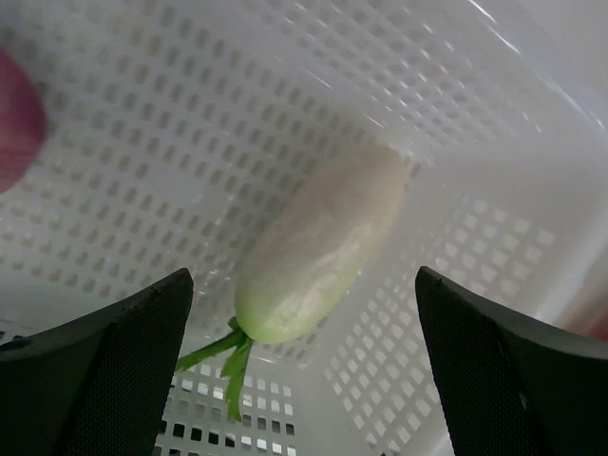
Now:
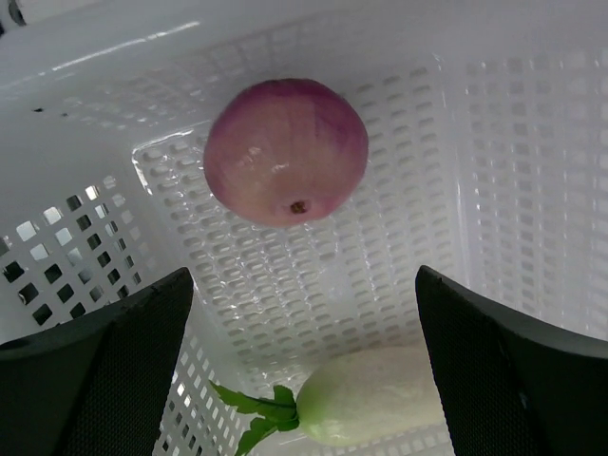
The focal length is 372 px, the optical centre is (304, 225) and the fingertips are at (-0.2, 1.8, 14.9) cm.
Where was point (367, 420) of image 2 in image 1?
[296, 286]
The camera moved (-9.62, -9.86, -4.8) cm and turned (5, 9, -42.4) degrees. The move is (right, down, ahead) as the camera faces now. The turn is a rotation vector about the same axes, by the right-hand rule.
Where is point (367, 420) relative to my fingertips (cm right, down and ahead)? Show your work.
Match in image 1: (296, 286)
Lens distortion: small
With the camera's turn undone = (296, 286) rotated by (-5, -9, 42.4) degrees = (189, 275)
Shift in x = 189 - 367 = -178 px
Pixels from centre = 189 - 304 = -115 px
Depth = (focal length * move right - pixels from centre * move ahead) / shift = (372 * (-9.62) - (-115) * (-4.8)) / (-178) = (-3578.64 - 552) / (-178) = -4130.64 / (-178) = 23.2 cm
Right of the camera ≈ 4.0 cm
Down from the camera ≈ 12.4 cm
Offset = (right, down, depth) - fingertips = (4.0, 12.4, 23.2) - (-0.2, 1.8, 14.9) = (4.2, 10.6, 8.3) cm
Would closing now pinch that exact spot? no
